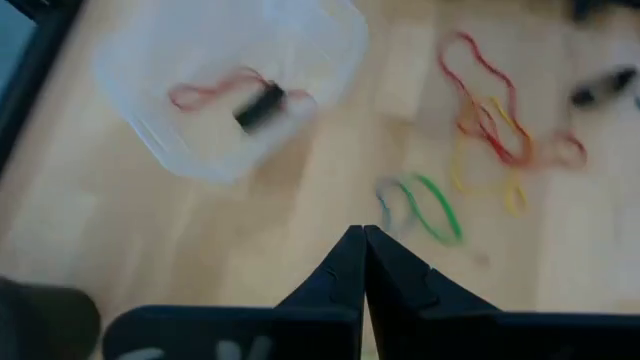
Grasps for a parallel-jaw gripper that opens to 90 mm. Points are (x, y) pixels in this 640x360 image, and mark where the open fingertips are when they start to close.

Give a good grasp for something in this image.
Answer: [[252, 94], [277, 124]]

